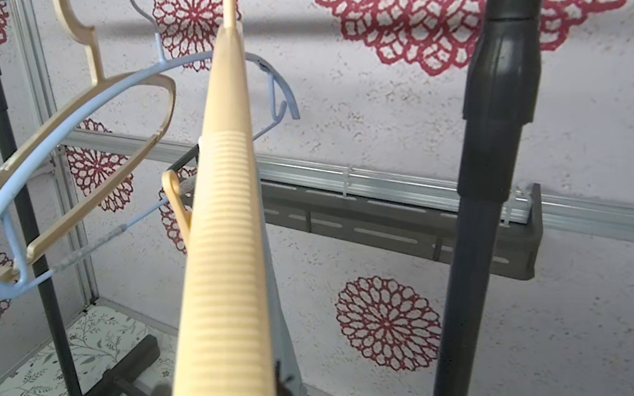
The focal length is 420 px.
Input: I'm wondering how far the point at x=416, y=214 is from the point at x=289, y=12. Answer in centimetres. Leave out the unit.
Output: 30.2
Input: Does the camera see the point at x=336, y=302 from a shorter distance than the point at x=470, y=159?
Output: No.
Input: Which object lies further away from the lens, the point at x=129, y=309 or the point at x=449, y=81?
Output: point at x=129, y=309
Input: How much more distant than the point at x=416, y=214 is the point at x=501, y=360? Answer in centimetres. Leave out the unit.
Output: 16.3
